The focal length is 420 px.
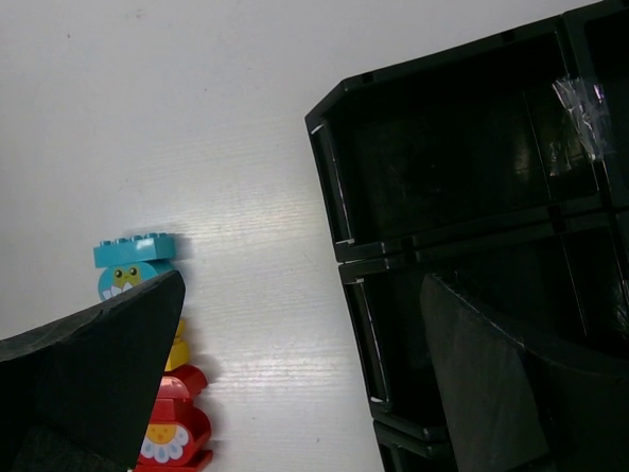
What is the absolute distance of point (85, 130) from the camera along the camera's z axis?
0.415 meters

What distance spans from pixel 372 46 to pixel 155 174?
0.231 meters

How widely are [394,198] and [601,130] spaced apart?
0.150 m

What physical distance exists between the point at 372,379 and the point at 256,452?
0.139 metres

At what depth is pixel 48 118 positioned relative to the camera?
42.6 cm

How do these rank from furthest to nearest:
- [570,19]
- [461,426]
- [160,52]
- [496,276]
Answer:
[160,52] → [496,276] → [570,19] → [461,426]

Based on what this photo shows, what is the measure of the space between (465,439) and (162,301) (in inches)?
3.77

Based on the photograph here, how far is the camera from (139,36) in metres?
0.404

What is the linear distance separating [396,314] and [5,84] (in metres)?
0.467

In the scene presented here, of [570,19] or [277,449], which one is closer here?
[570,19]

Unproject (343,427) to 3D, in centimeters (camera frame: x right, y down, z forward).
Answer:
(2.4, 16.3, 35.4)

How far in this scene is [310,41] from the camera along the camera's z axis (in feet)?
1.197

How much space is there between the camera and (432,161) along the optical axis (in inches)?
13.28

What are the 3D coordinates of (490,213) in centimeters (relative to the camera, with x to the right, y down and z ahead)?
(13.9, -1.8, 32.7)

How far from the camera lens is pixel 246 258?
1.230 feet

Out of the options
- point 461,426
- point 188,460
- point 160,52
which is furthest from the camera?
point 160,52

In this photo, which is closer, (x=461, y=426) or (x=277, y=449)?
(x=461, y=426)

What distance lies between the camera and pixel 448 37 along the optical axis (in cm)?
33.9

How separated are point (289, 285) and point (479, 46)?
232 millimetres

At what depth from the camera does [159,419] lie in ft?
1.175

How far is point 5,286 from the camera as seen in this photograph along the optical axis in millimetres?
433

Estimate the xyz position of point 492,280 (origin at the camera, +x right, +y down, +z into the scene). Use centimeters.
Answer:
(14.1, 3.5, 32.8)

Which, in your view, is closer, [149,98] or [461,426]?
[461,426]
